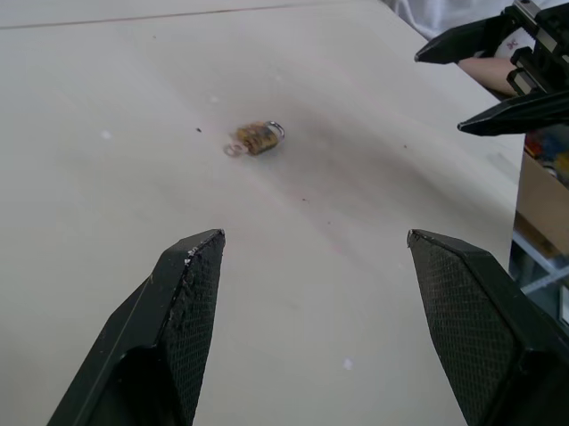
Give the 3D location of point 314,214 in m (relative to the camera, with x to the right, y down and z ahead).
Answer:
(0.021, 0.001, 0.253)

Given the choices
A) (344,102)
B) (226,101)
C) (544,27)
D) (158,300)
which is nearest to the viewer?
(158,300)

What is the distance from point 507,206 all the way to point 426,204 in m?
0.159

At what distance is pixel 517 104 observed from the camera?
0.691 feet

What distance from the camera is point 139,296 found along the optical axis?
0.066m

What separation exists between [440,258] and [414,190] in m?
0.270

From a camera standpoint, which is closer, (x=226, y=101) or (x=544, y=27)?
(x=544, y=27)

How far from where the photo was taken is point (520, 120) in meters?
0.212

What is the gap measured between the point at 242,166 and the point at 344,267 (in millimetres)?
100

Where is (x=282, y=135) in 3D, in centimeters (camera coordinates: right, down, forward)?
(-0.2, -6.4, 29.0)

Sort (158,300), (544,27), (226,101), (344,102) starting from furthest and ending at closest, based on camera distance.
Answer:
(344,102) > (226,101) > (544,27) > (158,300)

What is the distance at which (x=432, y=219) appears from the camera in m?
0.319

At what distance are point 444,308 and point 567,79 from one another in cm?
22.6

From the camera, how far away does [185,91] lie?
271mm

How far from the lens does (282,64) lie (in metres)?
0.371

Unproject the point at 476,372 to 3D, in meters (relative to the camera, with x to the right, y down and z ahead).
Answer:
(0.037, 0.031, 0.067)

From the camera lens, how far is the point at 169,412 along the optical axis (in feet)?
0.208

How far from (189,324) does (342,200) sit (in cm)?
21.9

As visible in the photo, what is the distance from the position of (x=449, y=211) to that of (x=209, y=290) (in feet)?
1.035

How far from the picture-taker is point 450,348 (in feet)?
0.252

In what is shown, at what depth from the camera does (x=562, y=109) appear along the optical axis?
0.206 meters

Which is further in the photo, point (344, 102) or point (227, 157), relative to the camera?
point (344, 102)

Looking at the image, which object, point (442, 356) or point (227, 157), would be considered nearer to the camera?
point (442, 356)
